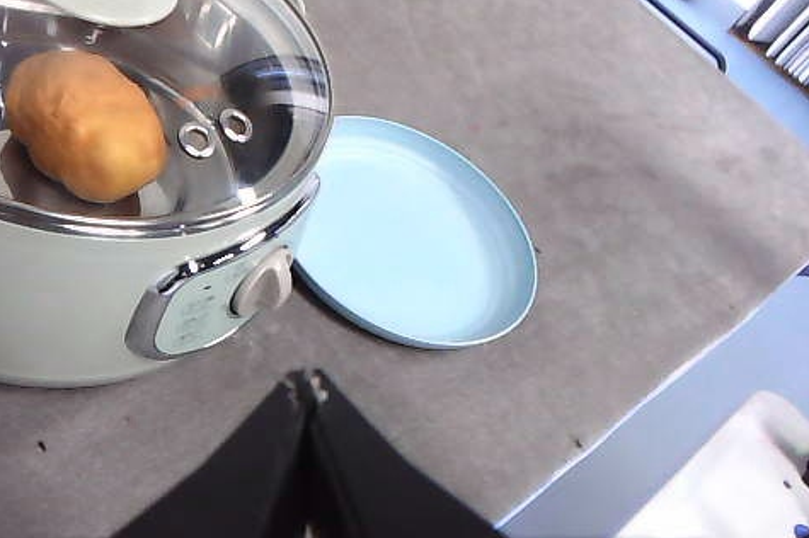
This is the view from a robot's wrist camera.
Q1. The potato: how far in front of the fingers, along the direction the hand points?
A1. 24.4 centimeters

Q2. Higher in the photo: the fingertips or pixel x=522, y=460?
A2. The fingertips

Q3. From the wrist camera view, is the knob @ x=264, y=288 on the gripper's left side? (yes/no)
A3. Yes

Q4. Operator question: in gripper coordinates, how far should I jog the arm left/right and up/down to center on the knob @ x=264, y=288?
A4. 1.9 centimeters left and 7.4 centimeters down

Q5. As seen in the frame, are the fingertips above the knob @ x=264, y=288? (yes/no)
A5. No

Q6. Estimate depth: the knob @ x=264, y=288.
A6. 35.6 centimeters

